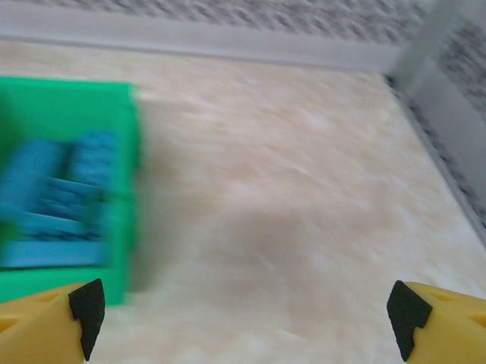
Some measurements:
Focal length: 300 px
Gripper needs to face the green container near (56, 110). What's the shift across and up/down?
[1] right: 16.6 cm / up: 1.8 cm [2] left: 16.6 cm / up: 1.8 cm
2
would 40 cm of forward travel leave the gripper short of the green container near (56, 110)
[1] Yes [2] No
2
